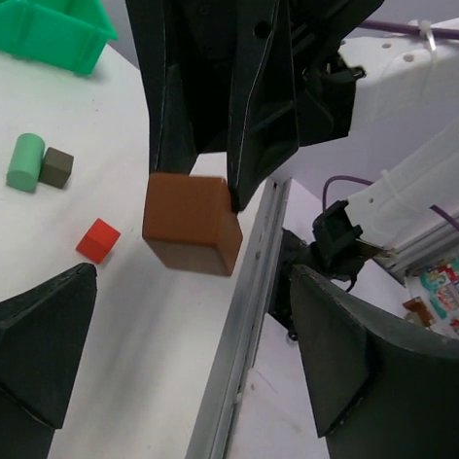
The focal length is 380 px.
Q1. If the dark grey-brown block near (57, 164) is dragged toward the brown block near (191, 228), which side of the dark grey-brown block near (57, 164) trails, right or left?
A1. Left.

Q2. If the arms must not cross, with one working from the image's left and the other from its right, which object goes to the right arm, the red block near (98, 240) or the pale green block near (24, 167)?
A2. The red block.

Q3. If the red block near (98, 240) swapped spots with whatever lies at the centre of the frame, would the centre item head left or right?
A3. Left.

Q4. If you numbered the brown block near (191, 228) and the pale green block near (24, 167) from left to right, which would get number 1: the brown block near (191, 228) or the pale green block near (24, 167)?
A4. The pale green block.

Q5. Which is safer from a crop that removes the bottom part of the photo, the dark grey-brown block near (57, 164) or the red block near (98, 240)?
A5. The dark grey-brown block.

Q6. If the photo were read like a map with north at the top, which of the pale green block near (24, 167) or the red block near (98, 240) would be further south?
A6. The red block.

